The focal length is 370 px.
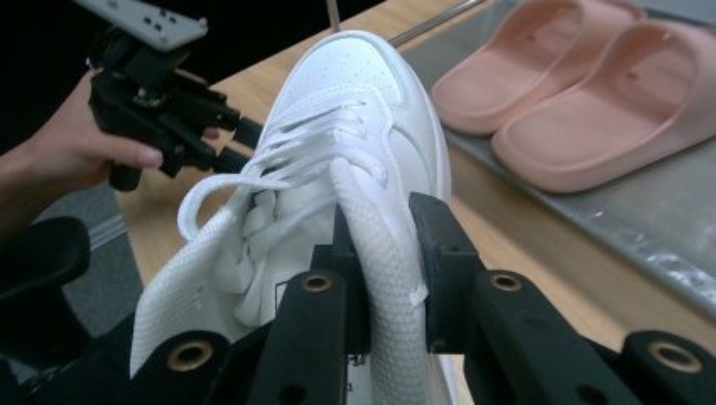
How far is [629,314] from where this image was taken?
0.768 ft

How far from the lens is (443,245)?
80mm

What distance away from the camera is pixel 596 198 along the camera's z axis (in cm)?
28.6

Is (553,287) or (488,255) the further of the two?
(488,255)

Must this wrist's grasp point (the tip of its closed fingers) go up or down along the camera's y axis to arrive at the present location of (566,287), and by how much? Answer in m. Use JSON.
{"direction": "down", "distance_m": 0.050}

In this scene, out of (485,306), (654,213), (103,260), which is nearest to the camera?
(485,306)

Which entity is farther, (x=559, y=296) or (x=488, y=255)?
(x=488, y=255)

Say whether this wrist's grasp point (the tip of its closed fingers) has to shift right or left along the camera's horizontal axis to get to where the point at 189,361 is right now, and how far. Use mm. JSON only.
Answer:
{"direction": "left", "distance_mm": 35}

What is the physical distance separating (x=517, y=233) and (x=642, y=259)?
0.081 metres

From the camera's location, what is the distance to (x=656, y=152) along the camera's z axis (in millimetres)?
282

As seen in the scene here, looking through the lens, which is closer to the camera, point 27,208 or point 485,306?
point 485,306

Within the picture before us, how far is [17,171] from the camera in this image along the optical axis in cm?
28.5

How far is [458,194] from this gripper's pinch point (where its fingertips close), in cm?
21.7

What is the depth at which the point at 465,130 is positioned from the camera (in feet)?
1.107

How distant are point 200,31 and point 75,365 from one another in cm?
33.0

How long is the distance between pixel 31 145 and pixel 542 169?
0.397 metres

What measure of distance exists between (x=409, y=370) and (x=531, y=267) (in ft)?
0.721

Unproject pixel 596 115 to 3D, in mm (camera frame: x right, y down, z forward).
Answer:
(200, -73, 303)

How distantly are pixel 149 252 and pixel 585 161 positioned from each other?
0.373m

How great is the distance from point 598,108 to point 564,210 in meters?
0.099

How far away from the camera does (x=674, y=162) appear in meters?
0.295

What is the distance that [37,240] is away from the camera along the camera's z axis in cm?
38.5

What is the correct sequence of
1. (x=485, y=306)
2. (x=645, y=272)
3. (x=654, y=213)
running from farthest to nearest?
(x=654, y=213) → (x=645, y=272) → (x=485, y=306)

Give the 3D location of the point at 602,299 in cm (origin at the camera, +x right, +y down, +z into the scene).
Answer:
(16.4, 6.4, 24.2)

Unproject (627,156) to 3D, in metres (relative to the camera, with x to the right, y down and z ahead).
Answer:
(0.206, -0.036, 0.276)

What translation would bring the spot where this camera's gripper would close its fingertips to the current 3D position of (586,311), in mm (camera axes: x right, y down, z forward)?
(143, 63, 127)

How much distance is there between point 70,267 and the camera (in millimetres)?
372
